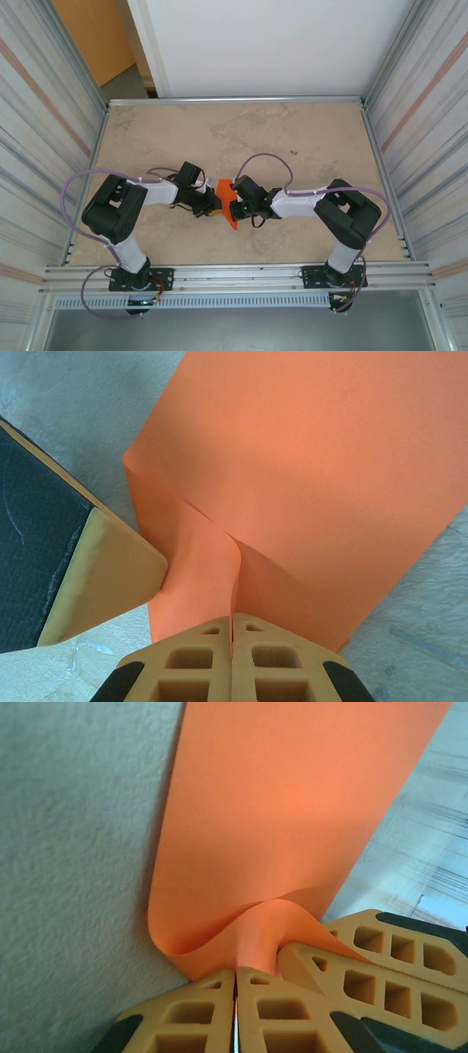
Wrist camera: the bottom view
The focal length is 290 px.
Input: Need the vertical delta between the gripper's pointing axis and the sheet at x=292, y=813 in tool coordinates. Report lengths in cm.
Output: 5.4 centimetres up.
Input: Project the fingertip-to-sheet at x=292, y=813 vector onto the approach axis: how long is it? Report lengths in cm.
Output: 0.6 centimetres.
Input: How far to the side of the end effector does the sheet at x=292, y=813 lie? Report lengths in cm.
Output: 1.5 centimetres to the right.
